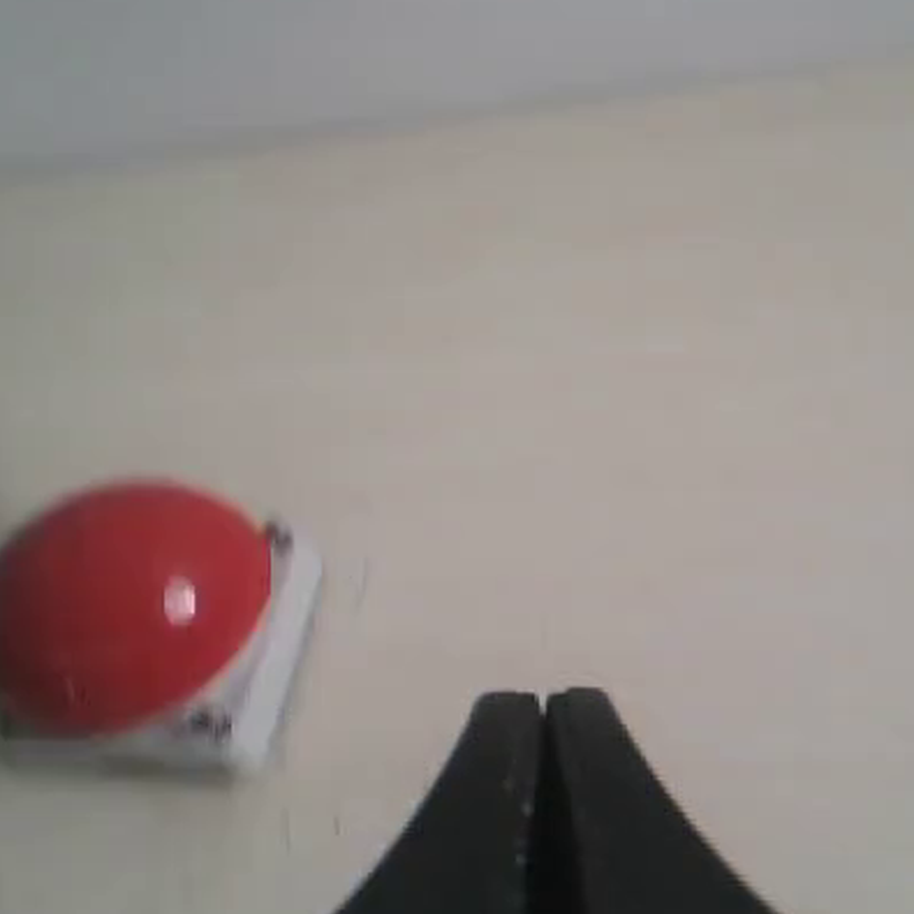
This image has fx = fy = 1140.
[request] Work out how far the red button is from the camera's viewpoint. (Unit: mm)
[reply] Roughly 323mm.
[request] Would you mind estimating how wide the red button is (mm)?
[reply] It's about 83mm across.
